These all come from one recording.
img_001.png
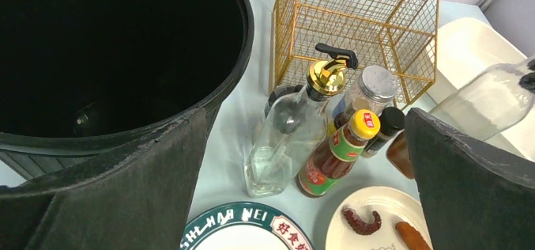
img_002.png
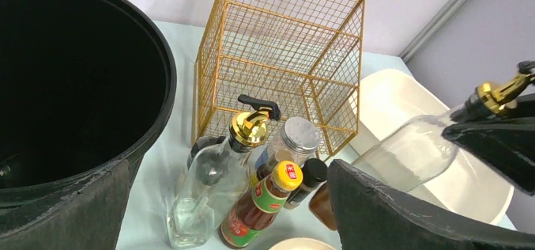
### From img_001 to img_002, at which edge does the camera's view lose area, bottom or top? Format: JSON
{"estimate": "bottom"}

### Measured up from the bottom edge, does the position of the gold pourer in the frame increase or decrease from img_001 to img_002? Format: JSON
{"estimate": "decrease"}

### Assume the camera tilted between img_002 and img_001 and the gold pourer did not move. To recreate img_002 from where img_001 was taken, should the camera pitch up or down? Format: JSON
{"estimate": "up"}

